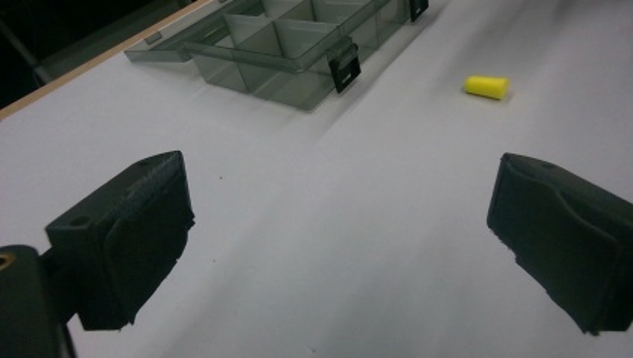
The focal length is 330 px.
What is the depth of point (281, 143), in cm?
21.5
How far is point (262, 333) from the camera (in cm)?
13.4
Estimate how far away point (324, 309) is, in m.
0.14
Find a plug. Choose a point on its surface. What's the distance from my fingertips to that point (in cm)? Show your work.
Where the fingertips would meet: at (345, 184), depth ≈ 11.2 cm
Plug: at (487, 87), depth ≈ 19.9 cm
Ahead = object depth − fingertip depth = 19.9 − 11.2 = 8.7 cm
Right of the fingertips ≈ 9.6 cm
Down from the fingertips ≈ -5.9 cm
Straight-line distance = √(ahead² + right² + down²) = √(8.7² + 9.6² + (-5.9)²) = 14.2 cm
